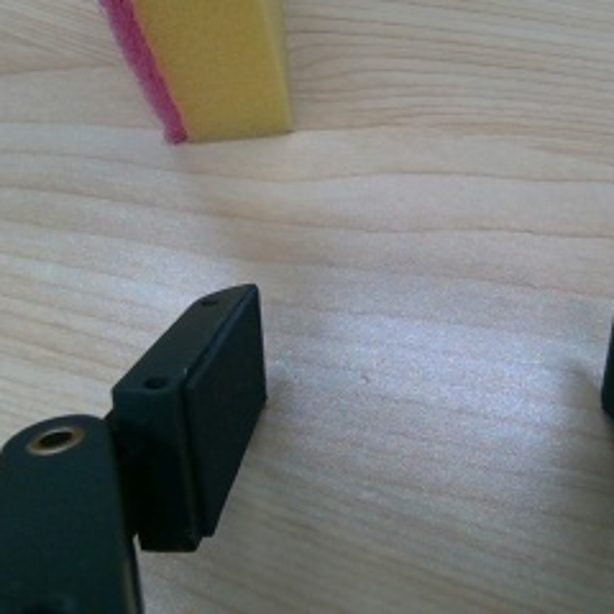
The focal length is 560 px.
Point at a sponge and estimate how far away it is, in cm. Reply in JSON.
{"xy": [213, 65], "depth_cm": 11.8}
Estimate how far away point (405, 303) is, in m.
0.117
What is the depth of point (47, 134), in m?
0.139
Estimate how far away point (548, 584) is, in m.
0.093
